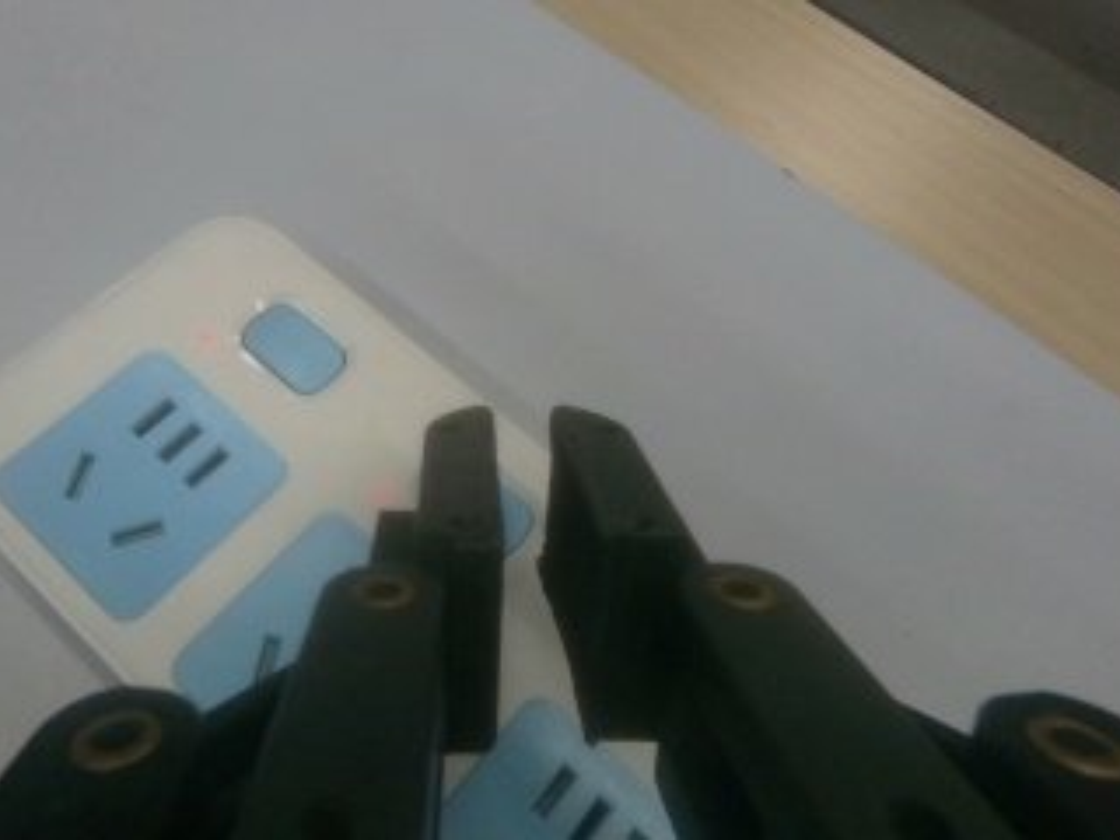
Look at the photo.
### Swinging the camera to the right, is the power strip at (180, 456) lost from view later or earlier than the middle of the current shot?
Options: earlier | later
earlier

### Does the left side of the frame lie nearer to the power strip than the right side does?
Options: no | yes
yes

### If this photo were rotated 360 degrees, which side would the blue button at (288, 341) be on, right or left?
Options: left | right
left

